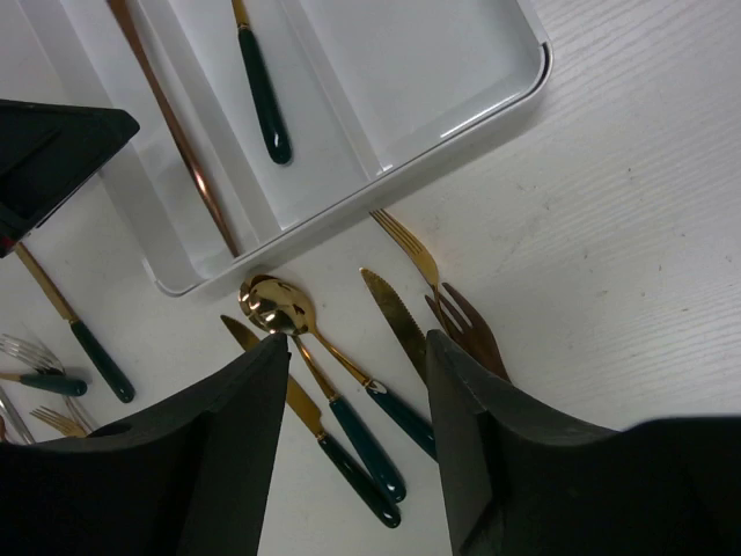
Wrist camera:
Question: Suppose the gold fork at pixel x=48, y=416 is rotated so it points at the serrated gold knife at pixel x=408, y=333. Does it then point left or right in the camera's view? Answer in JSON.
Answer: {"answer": "right"}

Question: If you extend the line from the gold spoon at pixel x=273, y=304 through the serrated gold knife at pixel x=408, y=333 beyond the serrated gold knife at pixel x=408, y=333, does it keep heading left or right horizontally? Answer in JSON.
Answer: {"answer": "right"}

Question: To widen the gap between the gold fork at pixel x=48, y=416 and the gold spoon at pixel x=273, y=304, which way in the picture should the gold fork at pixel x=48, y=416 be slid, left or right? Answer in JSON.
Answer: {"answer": "left"}

